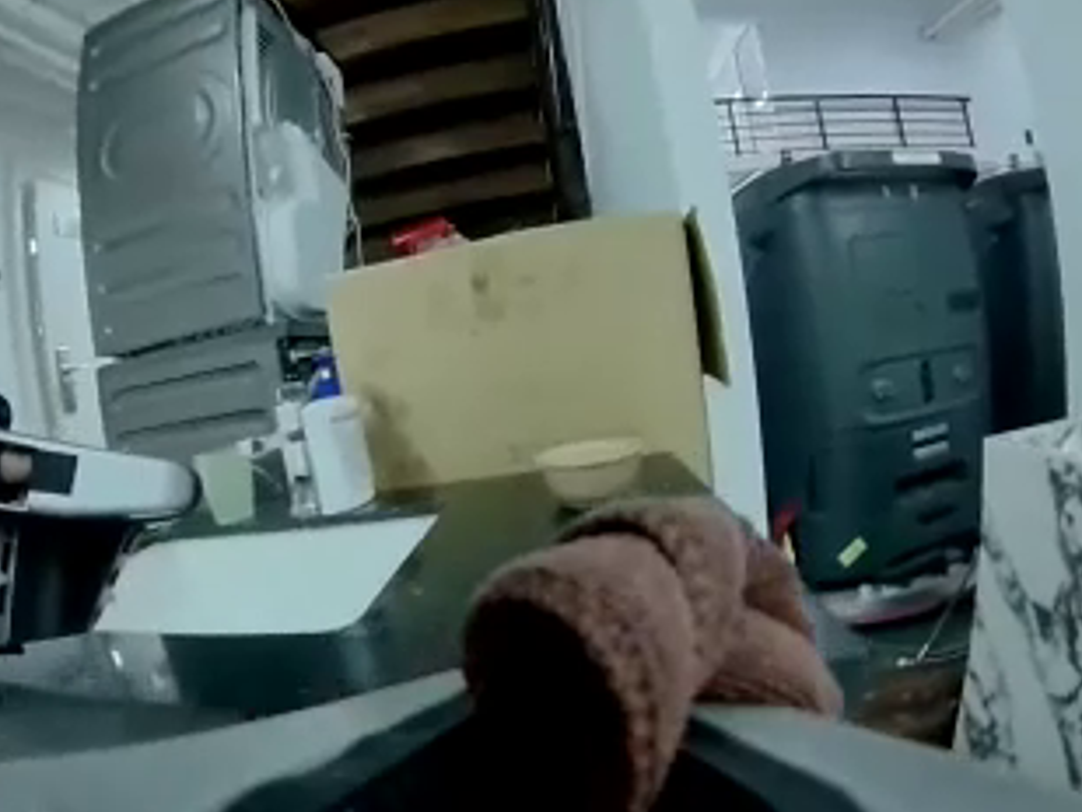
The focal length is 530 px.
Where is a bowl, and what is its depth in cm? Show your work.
Pixel: (586, 474)
Edges: (541, 472), (635, 472)
Span in pixels = 635 - 541 = 94 px
Actual span ≈ 9.4 cm
Distance = focal length * actual span / span in pixels = 530 * 9.4 / 94 = 53.0 cm
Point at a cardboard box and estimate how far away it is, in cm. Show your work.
Pixel: (502, 348)
Edges: (523, 232), (533, 456)
Span in pixels = sqrt((533 - 523)^2 + (456 - 232)^2) = 224 px
Actual span ≈ 31.3 cm
Distance = focal length * actual span / span in pixels = 530 * 31.3 / 224 = 74.1 cm
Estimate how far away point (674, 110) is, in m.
0.855
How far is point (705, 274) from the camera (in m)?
0.711
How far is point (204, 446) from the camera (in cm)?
101.1
